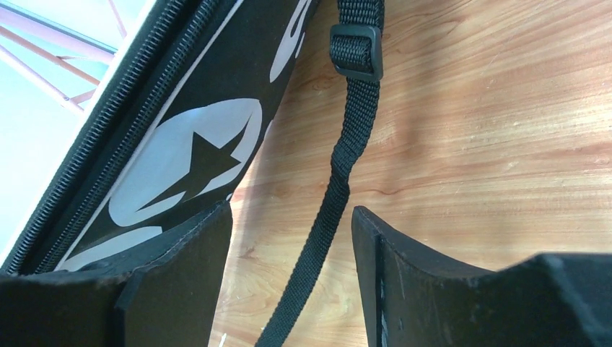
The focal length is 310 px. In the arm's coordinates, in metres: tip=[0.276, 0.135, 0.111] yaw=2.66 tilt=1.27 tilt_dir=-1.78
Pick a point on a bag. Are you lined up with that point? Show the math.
Bag: at (128, 213)
Going straight down, the gripper lands at: (336, 217)
Offset right in the image: about -0.055 m
Offset up in the image: about -0.002 m
Image right, in the arm's axes = (cos(yaw), sin(yaw)) = (cos(2.66), sin(2.66)) = (-0.886, 0.463)
Image up, in the arm's axes = (-sin(yaw), cos(yaw)) = (-0.463, -0.886)
Move = offset right * image right + offset up * image up = -0.055 * (-0.886, 0.463) + (-0.002) * (-0.463, -0.886) = (0.050, -0.024) m
Target = tip + move = (0.276, 0.135) + (0.050, -0.024) = (0.326, 0.111) m
Length of the move = sqrt(0.050^2 + (-0.024)^2) = 0.055 m
Lined up (within 0.02 m)? 0.055 >= 0.02, so no
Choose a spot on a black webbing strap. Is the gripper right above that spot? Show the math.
Black webbing strap: at (356, 54)
Going straight down, the gripper lands at: (336, 217)
Offset right in the image: about 0.049 m
Offset up in the image: about 0.055 m
Image right, in the arm's axes = (cos(yaw), sin(yaw)) = (cos(2.66), sin(2.66)) = (-0.886, 0.463)
Image up, in the arm's axes = (-sin(yaw), cos(yaw)) = (-0.463, -0.886)
Move = offset right * image right + offset up * image up = 0.049 * (-0.886, 0.463) + 0.055 * (-0.463, -0.886) = (-0.069, -0.026) m
Target = tip + move = (0.276, 0.135) + (-0.069, -0.026) = (0.207, 0.109) m
Length of the move = sqrt((-0.069)^2 + (-0.026)^2) = 0.074 m
Lined up (within 0.02 m)? 0.074 >= 0.02, so no
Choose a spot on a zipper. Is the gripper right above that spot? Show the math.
Zipper: at (200, 18)
Going straight down, the gripper lands at: (336, 217)
Offset right in the image: about 0.021 m, after correcting for the viewing angle (in raw pixels, the point is left of the landing spot)
Offset up in the image: about 0.054 m
Image right, in the arm's axes = (cos(yaw), sin(yaw)) = (cos(2.66), sin(2.66)) = (-0.886, 0.463)
Image up, in the arm's axes = (-sin(yaw), cos(yaw)) = (-0.463, -0.886)
Move = offset right * image right + offset up * image up = 0.021 * (-0.886, 0.463) + 0.054 * (-0.463, -0.886) = (-0.044, -0.038) m
Target = tip + move = (0.276, 0.135) + (-0.044, -0.038) = (0.232, 0.097) m
Length of the move = sqrt((-0.044)^2 + (-0.038)^2) = 0.058 m
Lined up (within 0.02 m)? 0.058 >= 0.02, so no
